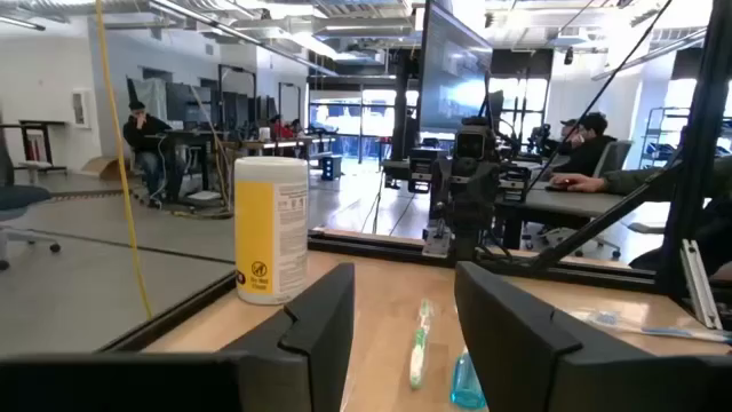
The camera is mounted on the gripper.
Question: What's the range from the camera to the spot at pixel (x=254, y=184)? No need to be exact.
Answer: Around 512 millimetres

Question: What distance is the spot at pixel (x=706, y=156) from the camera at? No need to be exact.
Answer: Around 589 millimetres

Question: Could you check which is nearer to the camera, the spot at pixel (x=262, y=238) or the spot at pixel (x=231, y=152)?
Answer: The spot at pixel (x=262, y=238)

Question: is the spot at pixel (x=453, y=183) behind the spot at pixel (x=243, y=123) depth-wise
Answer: Nope

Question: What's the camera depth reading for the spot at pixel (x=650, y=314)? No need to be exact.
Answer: Around 577 millimetres

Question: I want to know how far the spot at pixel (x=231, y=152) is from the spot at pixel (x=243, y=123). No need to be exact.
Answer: Around 639 millimetres

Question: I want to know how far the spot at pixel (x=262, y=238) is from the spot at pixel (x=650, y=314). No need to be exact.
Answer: Around 609 millimetres

